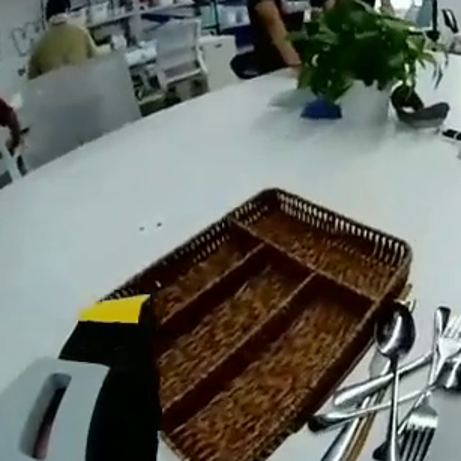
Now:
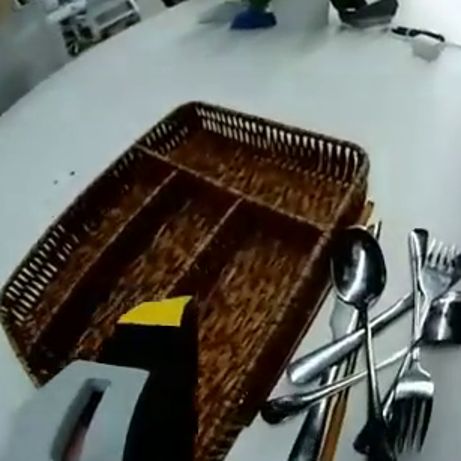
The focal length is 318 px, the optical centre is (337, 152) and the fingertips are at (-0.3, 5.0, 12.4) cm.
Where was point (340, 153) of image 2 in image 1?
[390, 246]
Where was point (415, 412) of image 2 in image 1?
[419, 438]
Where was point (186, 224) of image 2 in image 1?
[265, 285]
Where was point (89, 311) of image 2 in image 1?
[173, 338]
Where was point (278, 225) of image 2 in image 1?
[340, 294]
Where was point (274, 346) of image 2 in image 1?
[326, 378]
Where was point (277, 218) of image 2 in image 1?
[340, 289]
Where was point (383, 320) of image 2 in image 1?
[408, 369]
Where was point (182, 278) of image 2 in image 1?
[263, 325]
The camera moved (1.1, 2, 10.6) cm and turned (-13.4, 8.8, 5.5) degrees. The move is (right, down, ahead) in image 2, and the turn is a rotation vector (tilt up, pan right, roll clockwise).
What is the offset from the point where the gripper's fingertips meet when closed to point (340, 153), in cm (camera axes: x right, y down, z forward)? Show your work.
Match in image 1: (390, 246)
Lens distortion: too large to triangulate
Depth ≈ 32.5 cm
Right of the camera = (x - centre x) · depth / focal length = (340 - 337) · 32.5 / 318 = 0.3 cm
Down from the camera = (y - centre y) · depth / focal length = (153 - 152) · 32.5 / 318 = 0.1 cm
From the fingertips = (right, down, depth) - fingertips = (0.3, 0.1, 32.5) - (-0.3, 5.0, 12.4) = (0.6, -4.9, 20.1) cm
Would the fingertips close on that exact spot? no
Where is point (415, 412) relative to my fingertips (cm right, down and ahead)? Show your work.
Match in image 1: (419, 438)
Lens distortion: too large to triangulate
Depth ≈ 16.2 cm
Right of the camera ≈ 5.5 cm
Down from the camera ≈ 18.1 cm
From the fingertips = (right, down, depth) - fingertips = (5.5, 18.1, 16.2) - (-0.3, 5.0, 12.4) = (5.8, 13.1, 3.8) cm
Would the fingertips close on that exact spot? no
